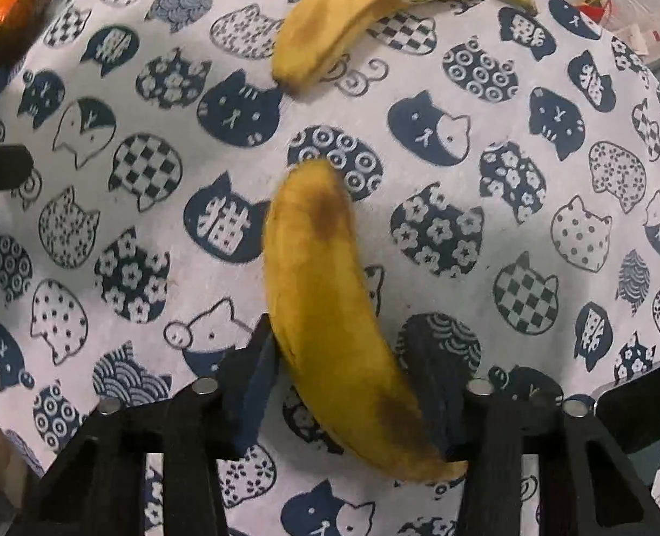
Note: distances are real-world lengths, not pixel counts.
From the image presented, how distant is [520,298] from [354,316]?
0.09m

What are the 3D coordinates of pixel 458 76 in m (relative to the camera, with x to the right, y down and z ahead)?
(0.064, -0.095, 0.139)

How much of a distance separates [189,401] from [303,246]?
0.192ft

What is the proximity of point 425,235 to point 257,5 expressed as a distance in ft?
0.50

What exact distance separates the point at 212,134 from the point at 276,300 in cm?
8.5

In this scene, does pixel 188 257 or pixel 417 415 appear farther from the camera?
pixel 188 257

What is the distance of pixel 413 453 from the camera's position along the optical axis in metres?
0.10

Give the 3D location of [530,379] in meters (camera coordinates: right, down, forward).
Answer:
(0.094, 0.055, 0.132)

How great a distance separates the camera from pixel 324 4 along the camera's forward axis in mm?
109

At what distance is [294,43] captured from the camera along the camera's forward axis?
0.11 meters

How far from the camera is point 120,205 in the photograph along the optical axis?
0.432 feet

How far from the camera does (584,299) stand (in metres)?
0.13

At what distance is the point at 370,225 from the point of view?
138 mm

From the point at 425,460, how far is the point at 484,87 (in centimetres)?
16.9

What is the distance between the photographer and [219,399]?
3.01 inches

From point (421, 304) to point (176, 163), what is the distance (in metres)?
0.12

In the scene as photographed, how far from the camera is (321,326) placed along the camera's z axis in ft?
0.34

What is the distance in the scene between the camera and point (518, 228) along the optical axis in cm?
13.7

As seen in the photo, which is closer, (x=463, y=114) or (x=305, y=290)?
(x=305, y=290)

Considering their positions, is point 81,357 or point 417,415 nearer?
point 417,415

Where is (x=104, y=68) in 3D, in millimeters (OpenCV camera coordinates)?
(-127, -106, 128)
